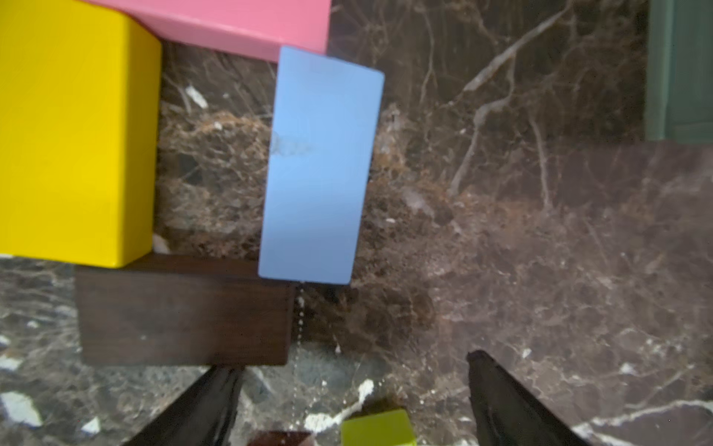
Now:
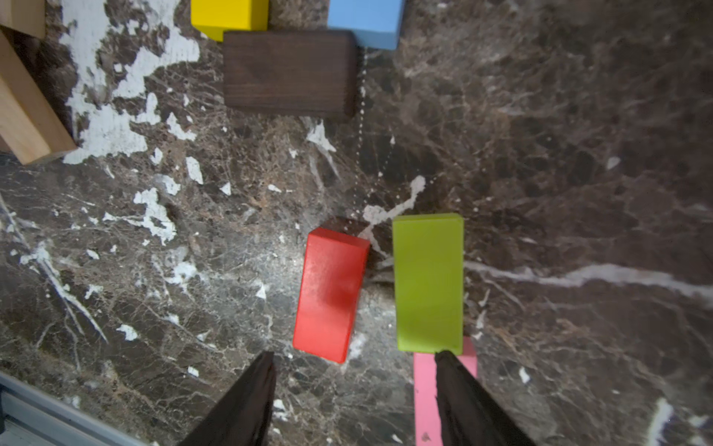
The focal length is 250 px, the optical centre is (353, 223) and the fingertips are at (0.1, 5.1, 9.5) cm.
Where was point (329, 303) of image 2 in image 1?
out of view
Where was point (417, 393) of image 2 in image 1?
out of view
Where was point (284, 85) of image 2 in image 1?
[197, 340]
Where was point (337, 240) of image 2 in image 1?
out of view
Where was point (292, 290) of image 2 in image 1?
out of view
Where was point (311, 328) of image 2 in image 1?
out of view
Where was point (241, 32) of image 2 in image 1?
[109, 270]
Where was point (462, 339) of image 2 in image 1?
out of view
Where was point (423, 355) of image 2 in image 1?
out of view
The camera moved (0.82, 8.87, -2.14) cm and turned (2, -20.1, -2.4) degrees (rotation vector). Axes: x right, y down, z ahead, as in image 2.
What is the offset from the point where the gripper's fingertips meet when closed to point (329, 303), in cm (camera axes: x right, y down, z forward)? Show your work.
In image 1: out of view, so can't triangulate
Depth by eye ~ 12.3 cm
Right of the camera ~ -1.2 cm
Down from the camera ~ 3.7 cm
From the fingertips = (right, down, depth) - fingertips = (-1.2, 3.7, 12.3) - (0.1, 5.1, 9.5) = (-1.3, -1.4, 2.8) cm
Between the fingers? no
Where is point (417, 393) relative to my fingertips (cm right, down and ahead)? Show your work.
In image 1: out of view, so can't triangulate
Depth by eye ~ 12.6 cm
Right of the camera ~ 3.2 cm
Down from the camera ~ 8.0 cm
From the fingertips = (right, down, depth) - fingertips = (3.2, 8.0, 12.6) - (0.1, 5.1, 9.5) = (3.1, 2.9, 3.1) cm
Between the fingers? no
